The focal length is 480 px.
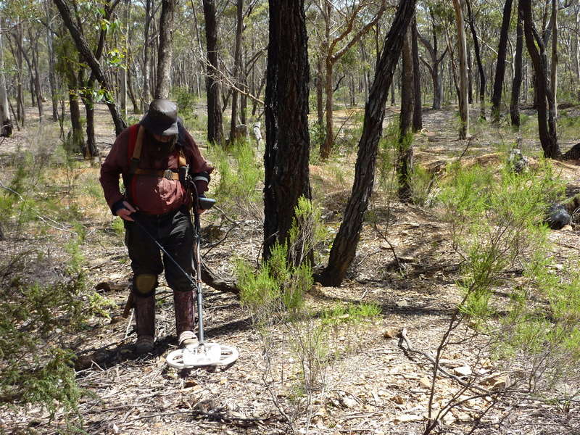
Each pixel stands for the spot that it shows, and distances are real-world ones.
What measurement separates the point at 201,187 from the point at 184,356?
1.22 metres

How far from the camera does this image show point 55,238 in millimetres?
6473

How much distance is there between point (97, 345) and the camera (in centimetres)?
381

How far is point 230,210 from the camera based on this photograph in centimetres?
583

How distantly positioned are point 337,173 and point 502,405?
5.92 meters

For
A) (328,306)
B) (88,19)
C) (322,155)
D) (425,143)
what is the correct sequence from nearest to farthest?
(328,306) < (88,19) < (322,155) < (425,143)

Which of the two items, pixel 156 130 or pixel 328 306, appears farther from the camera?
pixel 328 306

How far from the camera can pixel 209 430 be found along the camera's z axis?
259 cm

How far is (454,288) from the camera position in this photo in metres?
4.52

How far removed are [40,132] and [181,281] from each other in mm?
8969

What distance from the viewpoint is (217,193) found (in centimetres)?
580

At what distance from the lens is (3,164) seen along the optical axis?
10.9 meters

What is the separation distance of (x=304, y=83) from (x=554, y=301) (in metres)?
2.42

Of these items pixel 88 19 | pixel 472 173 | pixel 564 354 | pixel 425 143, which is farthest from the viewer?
pixel 425 143

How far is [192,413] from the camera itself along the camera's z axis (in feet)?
9.01

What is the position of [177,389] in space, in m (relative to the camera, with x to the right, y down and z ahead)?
(-0.70, 1.07, 3.02)

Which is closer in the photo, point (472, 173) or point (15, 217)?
point (472, 173)

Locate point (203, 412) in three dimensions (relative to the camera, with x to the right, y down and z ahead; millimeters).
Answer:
(-490, 1106, 2744)

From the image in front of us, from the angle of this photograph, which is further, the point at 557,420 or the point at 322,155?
the point at 322,155

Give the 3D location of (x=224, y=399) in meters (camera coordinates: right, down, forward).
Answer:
(-0.39, 1.07, 2.86)

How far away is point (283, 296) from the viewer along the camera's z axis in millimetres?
2744

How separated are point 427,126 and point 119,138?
20.4 m

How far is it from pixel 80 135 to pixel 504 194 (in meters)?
12.2
